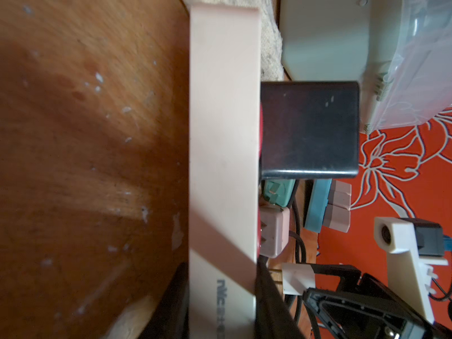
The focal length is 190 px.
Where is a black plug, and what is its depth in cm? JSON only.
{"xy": [309, 129], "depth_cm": 9.6}
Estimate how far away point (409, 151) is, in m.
0.592
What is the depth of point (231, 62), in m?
0.073
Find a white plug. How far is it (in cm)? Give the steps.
Location: (295, 278)
Edge pixels: (282, 279), (315, 279)
Size in the image = 315 - 282 = 33 px
Physical size ≈ 3.9 cm
Depth = focal length · physical size / size in the image = 190 · 3.9 / 33 = 22.5 cm
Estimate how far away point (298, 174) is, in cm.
9.7
